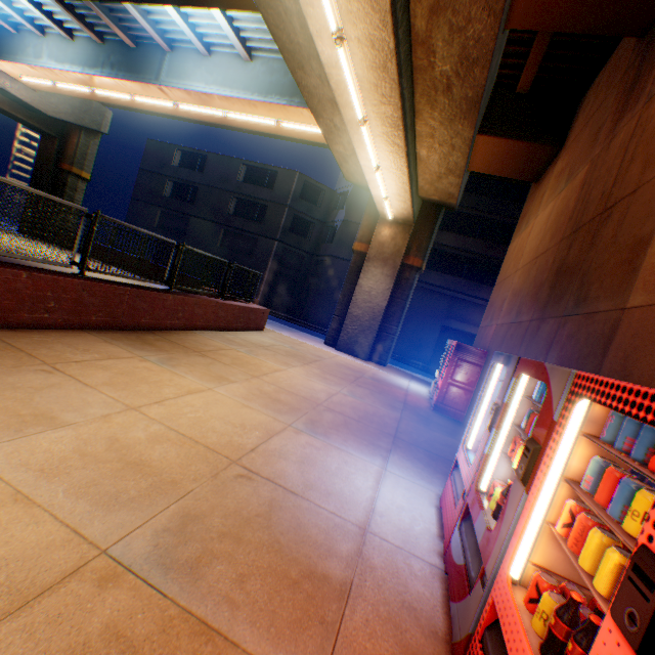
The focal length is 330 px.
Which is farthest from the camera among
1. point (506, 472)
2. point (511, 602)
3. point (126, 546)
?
point (506, 472)

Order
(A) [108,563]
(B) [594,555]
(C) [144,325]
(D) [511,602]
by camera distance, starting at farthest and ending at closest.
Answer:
(C) [144,325] > (A) [108,563] > (D) [511,602] > (B) [594,555]

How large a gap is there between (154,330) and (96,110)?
20.6 metres

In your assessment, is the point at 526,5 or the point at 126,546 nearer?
the point at 126,546

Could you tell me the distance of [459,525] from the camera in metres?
3.00

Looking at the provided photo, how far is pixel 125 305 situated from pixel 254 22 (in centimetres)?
949

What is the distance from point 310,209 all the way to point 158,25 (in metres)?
18.0

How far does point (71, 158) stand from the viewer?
20.1 meters

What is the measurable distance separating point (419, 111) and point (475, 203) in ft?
61.0

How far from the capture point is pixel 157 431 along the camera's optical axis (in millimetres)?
3633

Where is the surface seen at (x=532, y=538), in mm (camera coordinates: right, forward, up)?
(1165, 1859, -1200)

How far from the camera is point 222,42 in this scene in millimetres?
11102

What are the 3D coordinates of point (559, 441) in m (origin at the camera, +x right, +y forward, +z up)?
(1.28, 1.80, -0.63)

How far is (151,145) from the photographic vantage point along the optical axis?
32.0 m

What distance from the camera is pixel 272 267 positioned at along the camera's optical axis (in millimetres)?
28453

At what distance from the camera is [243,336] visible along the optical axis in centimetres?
1080

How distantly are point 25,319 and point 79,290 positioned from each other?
927 mm

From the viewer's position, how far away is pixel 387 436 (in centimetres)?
587

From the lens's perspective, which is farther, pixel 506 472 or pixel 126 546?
pixel 506 472

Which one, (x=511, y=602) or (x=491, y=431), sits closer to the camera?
(x=511, y=602)

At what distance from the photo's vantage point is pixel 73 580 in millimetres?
1862

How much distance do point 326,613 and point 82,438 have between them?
2.64m

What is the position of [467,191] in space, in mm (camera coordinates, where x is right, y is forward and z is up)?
(10431, 24453, 10125)
